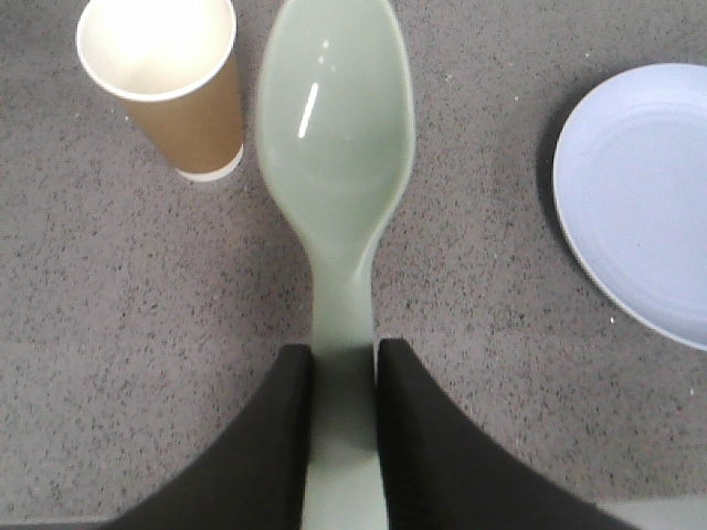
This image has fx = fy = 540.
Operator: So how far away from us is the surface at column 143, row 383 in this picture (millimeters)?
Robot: 362 mm
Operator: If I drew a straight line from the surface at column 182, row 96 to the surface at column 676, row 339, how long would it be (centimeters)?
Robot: 35.5 cm
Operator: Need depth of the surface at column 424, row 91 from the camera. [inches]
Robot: 17.9 in
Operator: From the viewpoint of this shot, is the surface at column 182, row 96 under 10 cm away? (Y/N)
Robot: N
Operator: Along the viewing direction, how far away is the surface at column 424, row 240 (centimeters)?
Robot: 40.8 cm
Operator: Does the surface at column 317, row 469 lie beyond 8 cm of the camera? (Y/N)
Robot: Y
